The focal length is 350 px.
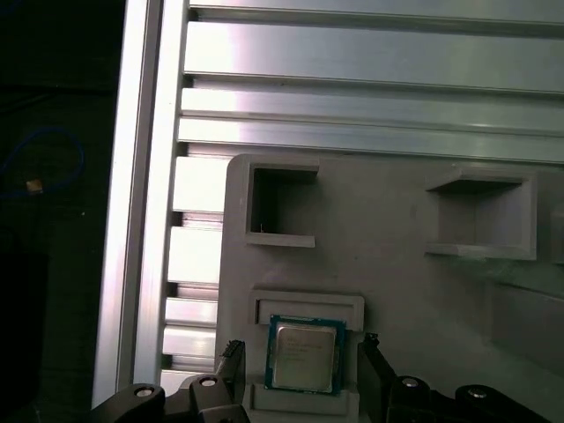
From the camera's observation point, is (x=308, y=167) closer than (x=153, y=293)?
Yes

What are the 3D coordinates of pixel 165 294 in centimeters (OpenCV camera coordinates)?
(-6.5, 4.4, 19.7)

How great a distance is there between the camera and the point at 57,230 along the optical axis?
1.07 m

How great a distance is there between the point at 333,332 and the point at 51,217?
3.846 ft

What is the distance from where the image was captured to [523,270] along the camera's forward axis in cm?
18.4

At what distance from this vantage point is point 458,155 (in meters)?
0.19

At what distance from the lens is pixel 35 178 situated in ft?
3.57

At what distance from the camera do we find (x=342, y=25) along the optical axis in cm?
20.2

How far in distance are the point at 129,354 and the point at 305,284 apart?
0.356 feet

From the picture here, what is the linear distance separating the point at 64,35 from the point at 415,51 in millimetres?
1278

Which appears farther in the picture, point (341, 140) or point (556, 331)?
point (341, 140)

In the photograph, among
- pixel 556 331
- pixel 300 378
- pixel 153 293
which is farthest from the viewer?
pixel 153 293

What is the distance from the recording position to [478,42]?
197 mm

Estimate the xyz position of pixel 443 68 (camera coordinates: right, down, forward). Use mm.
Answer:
(93, -84, 197)

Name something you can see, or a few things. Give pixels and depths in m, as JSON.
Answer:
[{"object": "cpu", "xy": [305, 354], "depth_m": 0.171}, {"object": "grey moulded fixture", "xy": [389, 292], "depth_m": 0.185}]

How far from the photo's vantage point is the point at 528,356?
0.15m

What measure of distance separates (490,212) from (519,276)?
4.3 centimetres

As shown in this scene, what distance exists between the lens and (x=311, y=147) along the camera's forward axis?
0.20 m
